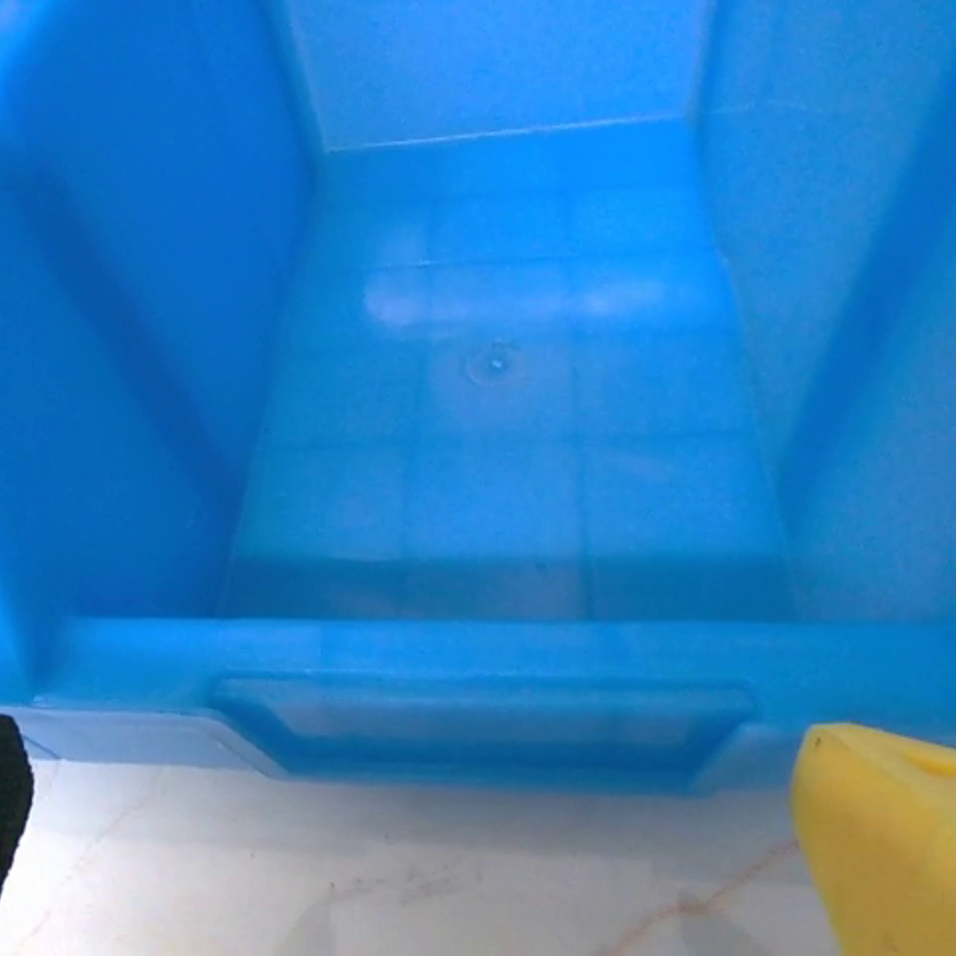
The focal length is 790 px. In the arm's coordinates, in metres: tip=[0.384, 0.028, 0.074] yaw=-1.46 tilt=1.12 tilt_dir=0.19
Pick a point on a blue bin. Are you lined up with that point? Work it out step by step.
Blue bin: at (361, 389)
Going straight down, the gripper lands at: (455, 864)
Offset right in the image ≈ -0.021 m
Offset up in the image ≈ 0.117 m
Image right, in the arm's axes = (cos(yaw), sin(yaw)) = (cos(-1.46), sin(-1.46)) = (0.111, -0.994)
Image up, in the arm's axes = (-sin(yaw), cos(yaw)) = (0.994, 0.111)
Move = offset right × image right + offset up × image up = -0.021 × (0.111, -0.994) + 0.117 × (0.994, 0.111) = (0.114, 0.034) m
New position = tip + move = (0.384, 0.028) + (0.114, 0.034) = (0.498, 0.062) m
Length of the move = √(0.114² + 0.034²) = 0.119 m
Lined up (within 0.02 m)? 0.119 ≥ 0.02, so no
